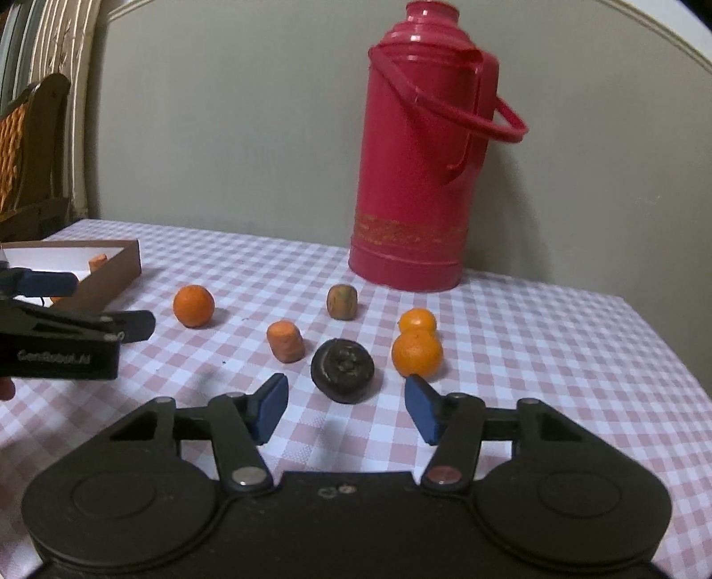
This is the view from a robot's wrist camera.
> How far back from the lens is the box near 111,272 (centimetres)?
29.5 centimetres
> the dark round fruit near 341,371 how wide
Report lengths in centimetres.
4.5 centimetres
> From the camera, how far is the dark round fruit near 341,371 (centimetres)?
21.3 centimetres
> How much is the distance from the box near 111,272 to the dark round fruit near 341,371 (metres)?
0.279 metres
